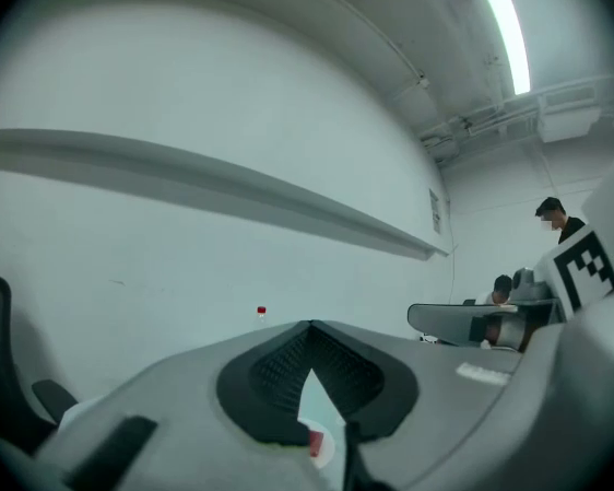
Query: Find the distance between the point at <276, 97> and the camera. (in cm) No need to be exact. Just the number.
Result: 67
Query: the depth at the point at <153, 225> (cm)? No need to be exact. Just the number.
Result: 51
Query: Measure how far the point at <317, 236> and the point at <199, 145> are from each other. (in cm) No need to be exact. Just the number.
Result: 72
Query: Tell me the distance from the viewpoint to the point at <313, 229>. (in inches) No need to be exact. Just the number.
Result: 37
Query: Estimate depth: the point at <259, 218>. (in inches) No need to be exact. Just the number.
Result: 30
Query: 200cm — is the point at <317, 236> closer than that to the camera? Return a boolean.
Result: True
